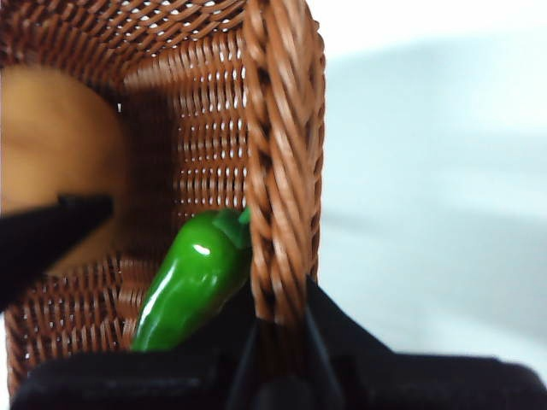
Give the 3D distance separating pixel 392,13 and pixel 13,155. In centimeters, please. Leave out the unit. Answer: 29.7
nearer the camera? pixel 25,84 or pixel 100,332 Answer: pixel 25,84
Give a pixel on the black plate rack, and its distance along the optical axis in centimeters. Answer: not in the image
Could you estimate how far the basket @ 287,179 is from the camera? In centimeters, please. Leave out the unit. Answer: 9.7
